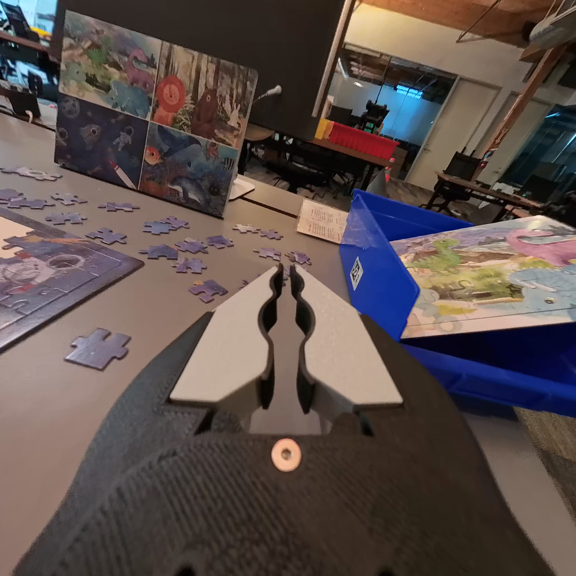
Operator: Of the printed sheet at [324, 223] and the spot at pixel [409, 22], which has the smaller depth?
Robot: Going with the printed sheet at [324, 223].
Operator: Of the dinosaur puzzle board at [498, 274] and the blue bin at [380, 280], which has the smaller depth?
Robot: Going with the blue bin.
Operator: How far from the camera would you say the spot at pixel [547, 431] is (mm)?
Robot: The camera is 1139 mm from the spot at pixel [547, 431].
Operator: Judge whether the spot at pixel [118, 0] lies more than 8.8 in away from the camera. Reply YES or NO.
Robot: YES
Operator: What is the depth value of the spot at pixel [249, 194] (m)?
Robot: The spot at pixel [249, 194] sits about 0.556 m away.
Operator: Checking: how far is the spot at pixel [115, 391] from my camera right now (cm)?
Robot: Approximately 16.3 cm.
